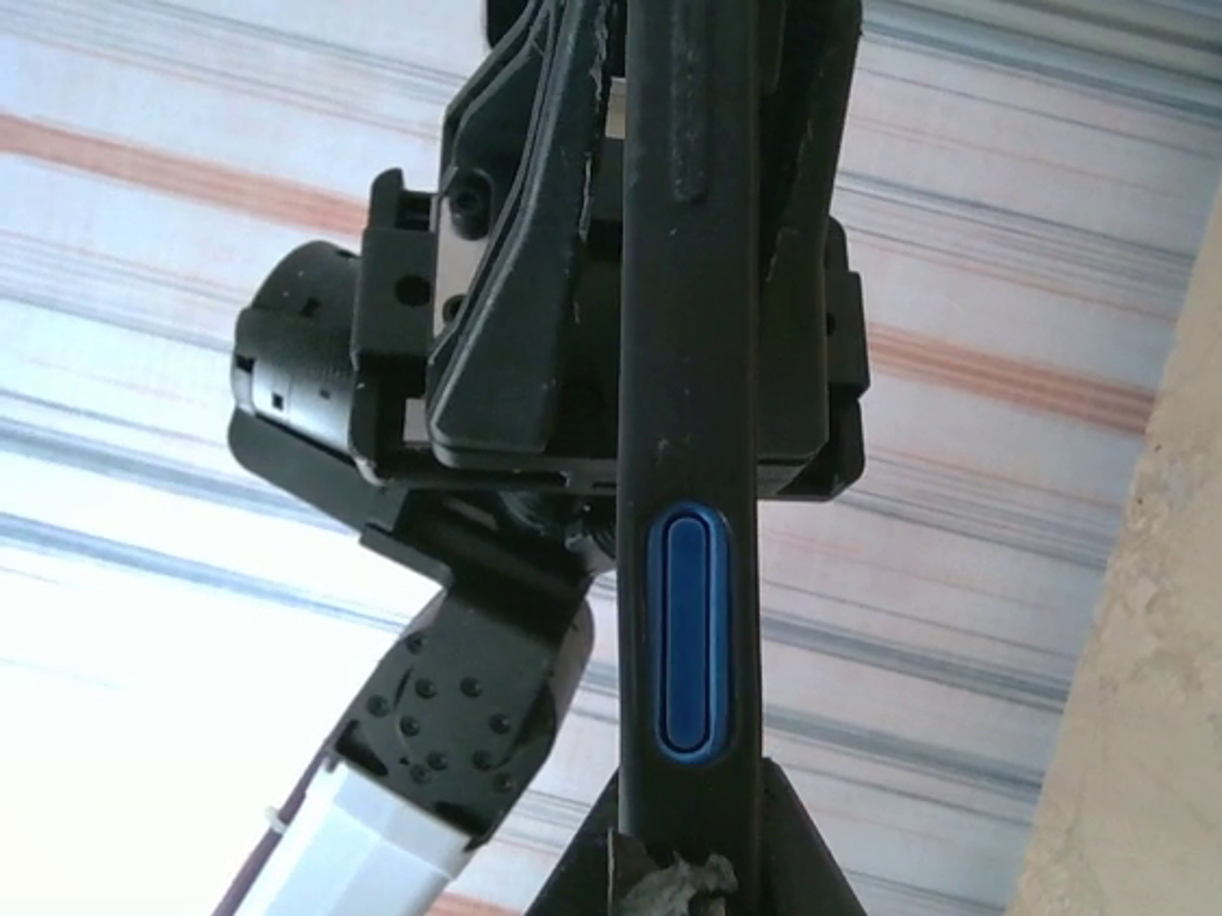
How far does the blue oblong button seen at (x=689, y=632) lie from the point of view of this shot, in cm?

7.3 cm.

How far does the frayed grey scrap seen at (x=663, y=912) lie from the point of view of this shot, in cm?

6.6 cm.

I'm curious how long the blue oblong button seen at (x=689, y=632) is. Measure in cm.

2.2 cm.

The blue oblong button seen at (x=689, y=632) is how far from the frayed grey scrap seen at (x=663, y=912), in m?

0.022 m.

